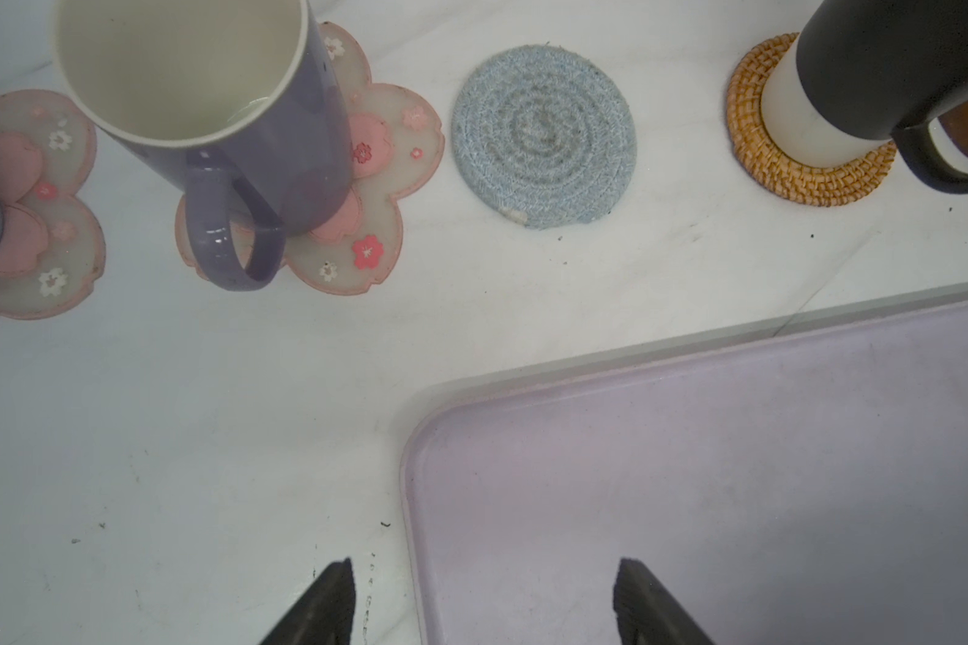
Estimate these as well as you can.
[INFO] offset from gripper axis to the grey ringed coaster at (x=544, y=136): right 33 mm and up 85 mm
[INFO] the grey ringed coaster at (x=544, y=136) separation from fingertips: 222 mm
